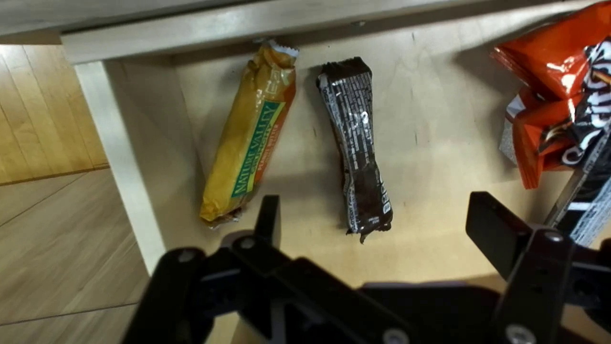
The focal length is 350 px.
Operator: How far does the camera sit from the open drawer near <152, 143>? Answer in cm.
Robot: 18.3 cm
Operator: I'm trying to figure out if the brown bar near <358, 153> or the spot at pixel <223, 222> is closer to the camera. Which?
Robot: the brown bar near <358, 153>
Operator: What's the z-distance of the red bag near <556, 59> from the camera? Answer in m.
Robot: 0.194 m
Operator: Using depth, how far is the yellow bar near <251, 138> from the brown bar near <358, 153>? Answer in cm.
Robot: 6.6 cm
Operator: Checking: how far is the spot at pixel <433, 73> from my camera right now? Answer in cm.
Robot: 24.2 cm
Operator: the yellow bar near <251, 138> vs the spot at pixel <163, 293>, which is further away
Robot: the yellow bar near <251, 138>
